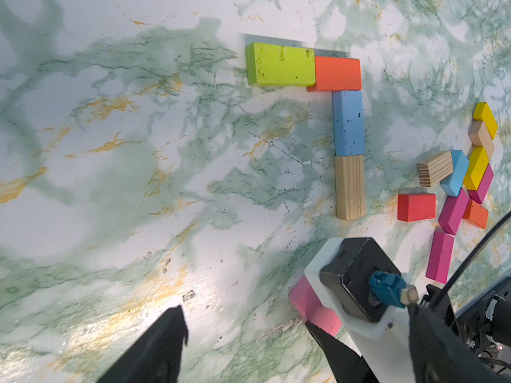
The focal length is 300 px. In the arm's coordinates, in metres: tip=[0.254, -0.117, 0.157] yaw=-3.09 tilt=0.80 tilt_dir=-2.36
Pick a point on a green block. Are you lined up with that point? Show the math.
Green block: pixel (278, 65)
Where the gripper would land if it went straight down: (167, 236)
Gap right in the image ≈ 0.080 m
Gap up in the image ≈ 0.123 m
Image right, in the arm's axes = (cos(yaw), sin(yaw)) = (cos(-3.09), sin(-3.09)) = (-0.999, -0.052)
Image up, in the arm's axes = (-sin(yaw), cos(yaw)) = (0.052, -0.999)
Move = gap right * image right + gap up * image up = 0.080 * (-0.999, -0.052) + 0.123 * (0.052, -0.999) = (-0.074, -0.127) m
Goal = tip + move = (0.254, -0.117) + (-0.074, -0.127) = (0.180, -0.244) m
Distance to move = sqrt((-0.074)^2 + (-0.127)^2) = 0.147 m
Lined up (within 0.02 m)? 0.147 >= 0.02, so no
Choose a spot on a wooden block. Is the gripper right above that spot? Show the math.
Wooden block: pixel (346, 165)
Where the gripper would land if it went straight down: (167, 236)
Gap right in the image ≈ 0.164 m
Gap up in the image ≈ 0.046 m
Image right, in the arm's axes = (cos(yaw), sin(yaw)) = (cos(-3.09), sin(-3.09)) = (-0.999, -0.052)
Image up, in the arm's axes = (-sin(yaw), cos(yaw)) = (0.052, -0.999)
Move = gap right * image right + gap up * image up = 0.164 * (-0.999, -0.052) + 0.046 * (0.052, -0.999) = (-0.161, -0.054) m
Goal = tip + move = (0.254, -0.117) + (-0.161, -0.054) = (0.093, -0.171) m
Distance to move = sqrt((-0.161)^2 + (-0.054)^2) = 0.170 m
Lined up (within 0.02 m)? 0.170 >= 0.02, so no
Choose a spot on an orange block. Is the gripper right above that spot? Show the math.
Orange block: pixel (337, 71)
Where the gripper would land if it went straight down: (167, 236)
Gap right in the image ≈ 0.148 m
Gap up in the image ≈ 0.130 m
Image right, in the arm's axes = (cos(yaw), sin(yaw)) = (cos(-3.09), sin(-3.09)) = (-0.999, -0.052)
Image up, in the arm's axes = (-sin(yaw), cos(yaw)) = (0.052, -0.999)
Move = gap right * image right + gap up * image up = 0.148 * (-0.999, -0.052) + 0.130 * (0.052, -0.999) = (-0.141, -0.138) m
Goal = tip + move = (0.254, -0.117) + (-0.141, -0.138) = (0.113, -0.255) m
Distance to move = sqrt((-0.141)^2 + (-0.138)^2) = 0.197 m
Lined up (within 0.02 m)? 0.197 >= 0.02, so no
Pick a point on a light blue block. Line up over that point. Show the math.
Light blue block: pixel (349, 136)
Where the gripper would land if it went straight down: (167, 236)
Gap right in the image ≈ 0.166 m
Gap up in the image ≈ 0.074 m
Image right, in the arm's axes = (cos(yaw), sin(yaw)) = (cos(-3.09), sin(-3.09)) = (-0.999, -0.052)
Image up, in the arm's axes = (-sin(yaw), cos(yaw)) = (0.052, -0.999)
Move = gap right * image right + gap up * image up = 0.166 * (-0.999, -0.052) + 0.074 * (0.052, -0.999) = (-0.162, -0.083) m
Goal = tip + move = (0.254, -0.117) + (-0.162, -0.083) = (0.092, -0.200) m
Distance to move = sqrt((-0.162)^2 + (-0.083)^2) = 0.182 m
Lined up before the move (within 0.02 m)? 0.182 >= 0.02, so no
